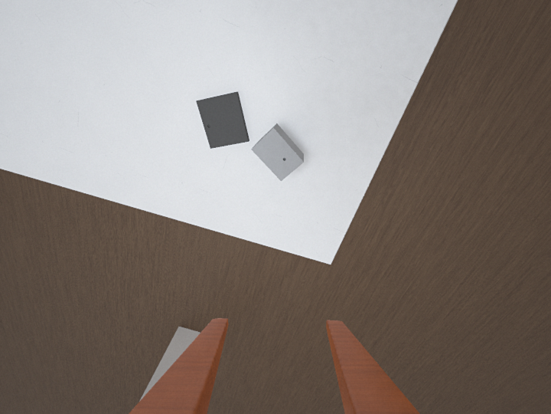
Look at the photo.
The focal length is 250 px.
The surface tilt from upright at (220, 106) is 90°.
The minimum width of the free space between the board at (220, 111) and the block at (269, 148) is 1.3 cm.
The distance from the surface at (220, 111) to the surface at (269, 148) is 11.0 cm.
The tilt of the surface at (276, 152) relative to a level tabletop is 0°.
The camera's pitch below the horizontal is 64°.
